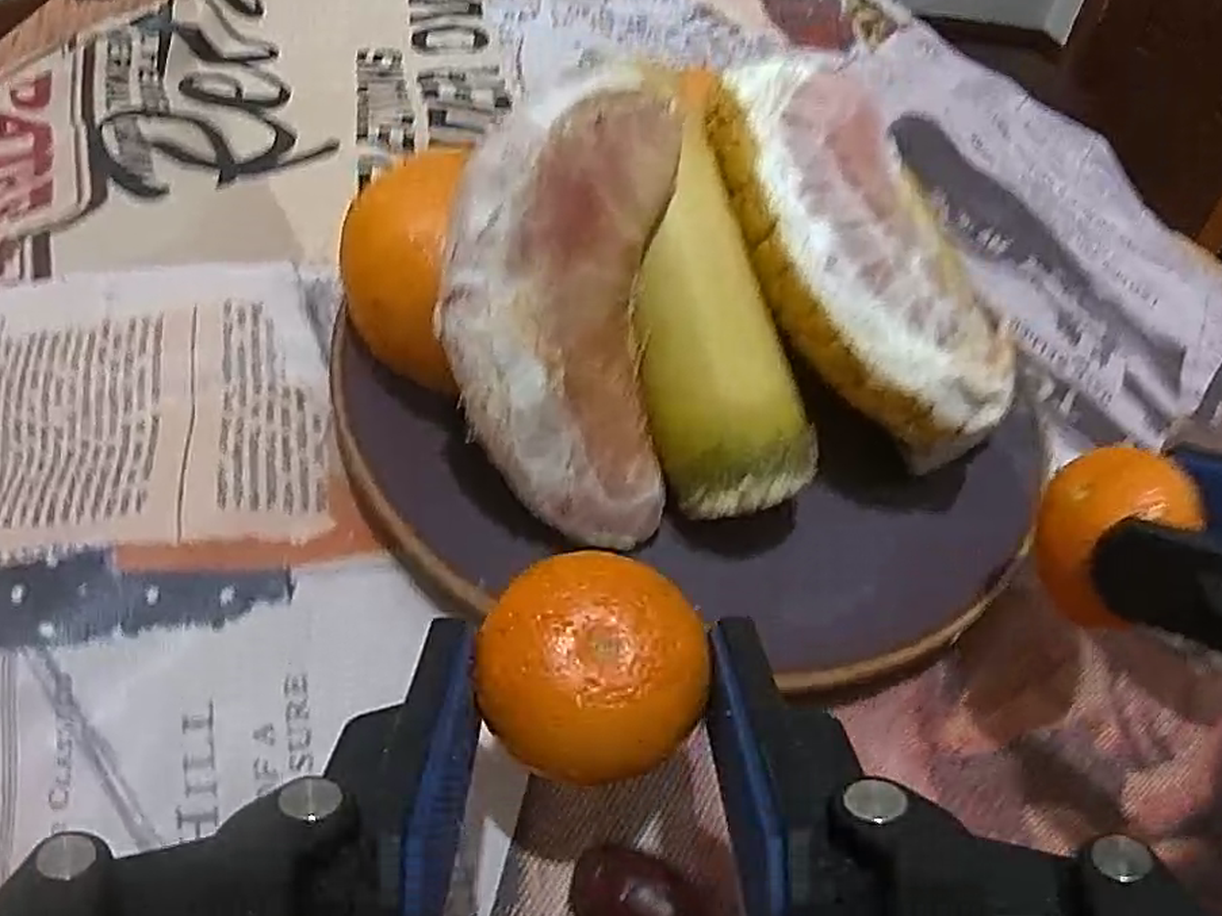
**How much is the width of the orange at (592, 656)? Tell me briefly.**
It measures about 31 mm.

**the depth at the dark round plate? Tell me briefly.**
Maybe 188 mm.

**Is the pale peeled fruit at (869, 290) nearer to the camera than the orange at (592, 656), or the other way round? Tell me briefly.**
The orange is nearer the lens.

